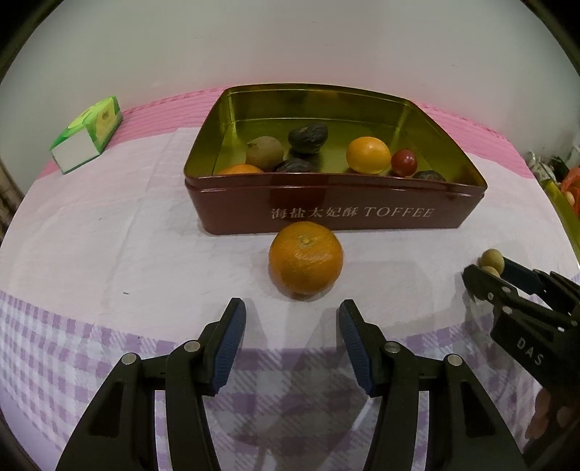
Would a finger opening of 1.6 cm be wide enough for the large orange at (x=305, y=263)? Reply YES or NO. NO
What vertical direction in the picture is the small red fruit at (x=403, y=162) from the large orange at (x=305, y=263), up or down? up
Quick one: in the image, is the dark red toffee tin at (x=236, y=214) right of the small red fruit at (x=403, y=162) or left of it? left
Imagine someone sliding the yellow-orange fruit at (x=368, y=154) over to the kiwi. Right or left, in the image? left
